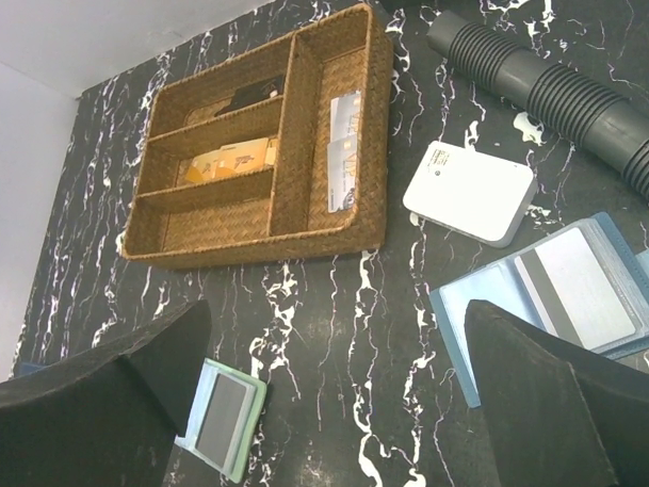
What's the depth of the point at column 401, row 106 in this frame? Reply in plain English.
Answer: Somewhere near 0.496 meters.
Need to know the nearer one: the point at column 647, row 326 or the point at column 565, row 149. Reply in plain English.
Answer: The point at column 647, row 326.
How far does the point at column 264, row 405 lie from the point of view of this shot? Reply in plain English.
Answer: Close to 0.486 meters.
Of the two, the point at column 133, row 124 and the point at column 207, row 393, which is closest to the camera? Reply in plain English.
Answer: The point at column 207, row 393, it seems.
